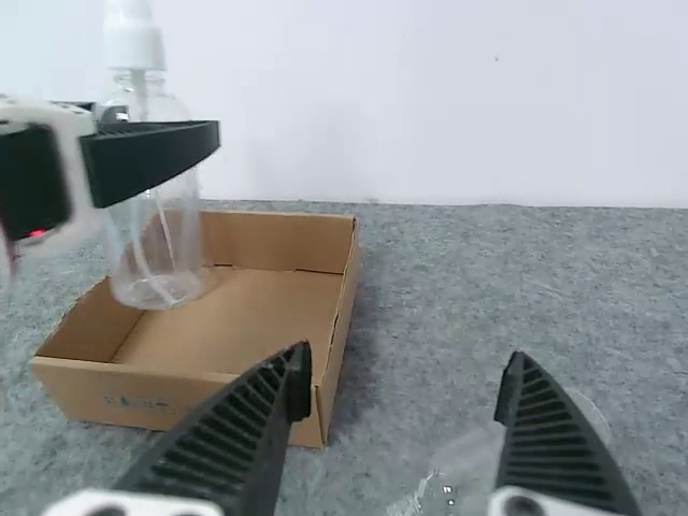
camera range to the box at (x=232, y=324): 0.419 metres
the point at (x=233, y=300) compared to the point at (x=530, y=152), nearer: the point at (x=233, y=300)
measured distance the point at (x=462, y=213) to the box at (x=232, y=324): 0.289 metres
the point at (x=630, y=368) distance from lens: 0.365 metres
true distance the point at (x=641, y=326) to the point at (x=530, y=152): 0.235 metres
foreground pick, the point at (x=361, y=242) vs the point at (x=641, y=326): the point at (x=641, y=326)
the point at (x=462, y=213) depth (from camera): 0.556 metres
measured distance the point at (x=233, y=300) to the point at (x=630, y=368): 0.329 metres
